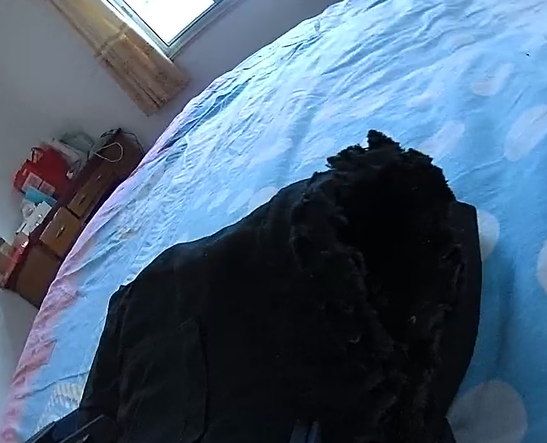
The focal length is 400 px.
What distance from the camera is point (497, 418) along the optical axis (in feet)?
0.261

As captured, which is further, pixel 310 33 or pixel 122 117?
pixel 122 117

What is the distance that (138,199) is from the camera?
757mm

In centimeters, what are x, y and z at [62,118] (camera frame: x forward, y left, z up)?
(268.8, 161.3, 86.7)

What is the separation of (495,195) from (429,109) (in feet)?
0.372

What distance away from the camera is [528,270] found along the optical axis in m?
0.099

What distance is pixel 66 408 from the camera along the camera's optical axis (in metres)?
0.371

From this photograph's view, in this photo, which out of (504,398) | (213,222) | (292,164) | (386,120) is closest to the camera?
(504,398)

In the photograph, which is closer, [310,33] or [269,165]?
[269,165]

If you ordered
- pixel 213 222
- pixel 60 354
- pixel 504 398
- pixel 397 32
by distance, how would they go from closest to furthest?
1. pixel 504 398
2. pixel 213 222
3. pixel 397 32
4. pixel 60 354

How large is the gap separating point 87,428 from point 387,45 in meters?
0.454

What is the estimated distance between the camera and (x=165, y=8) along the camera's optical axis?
2272mm

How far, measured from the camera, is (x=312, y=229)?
0.376 feet

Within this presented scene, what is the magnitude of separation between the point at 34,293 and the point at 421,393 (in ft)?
8.209

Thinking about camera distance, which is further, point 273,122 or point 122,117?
point 122,117

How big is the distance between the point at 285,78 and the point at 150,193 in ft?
1.004

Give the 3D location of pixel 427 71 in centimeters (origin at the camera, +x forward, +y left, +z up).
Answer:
(28.8, -11.2, 12.5)

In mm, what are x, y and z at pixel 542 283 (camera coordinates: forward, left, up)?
(92, -74, -14)

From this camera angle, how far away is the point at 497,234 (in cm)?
12.0

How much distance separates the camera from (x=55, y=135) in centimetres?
277.3

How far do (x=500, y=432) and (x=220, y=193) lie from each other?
358 mm

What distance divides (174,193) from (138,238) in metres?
0.081

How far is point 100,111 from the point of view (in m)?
2.626
